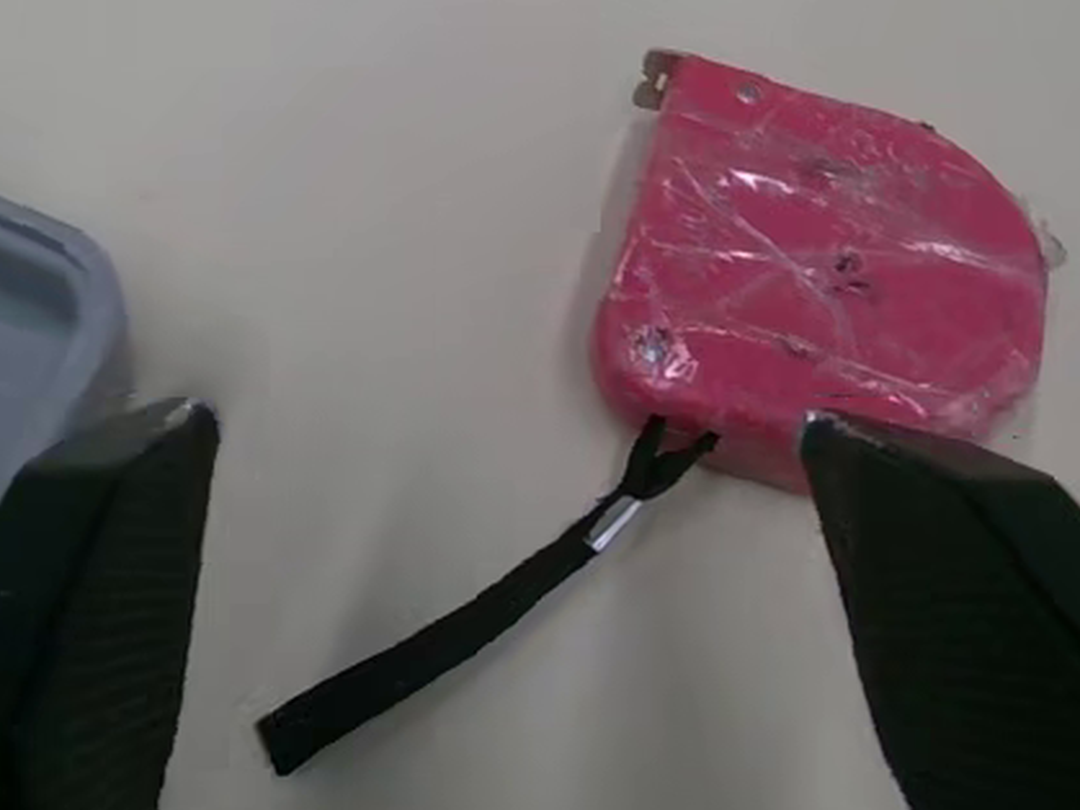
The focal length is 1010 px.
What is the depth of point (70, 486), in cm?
7.1
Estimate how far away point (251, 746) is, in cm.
11.5
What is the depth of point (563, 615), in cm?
12.3
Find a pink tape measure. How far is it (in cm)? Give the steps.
Position in the image: (823, 292)
Endpoints: (625, 238), (1040, 363)
Apparent size = sqrt((1040 - 625)^2 + (363 - 238)^2) = 433 px
Physical size: about 5.5 cm
Depth = focal length * physical size / apparent size = 1010 * 5.5 / 433 = 12.8 cm
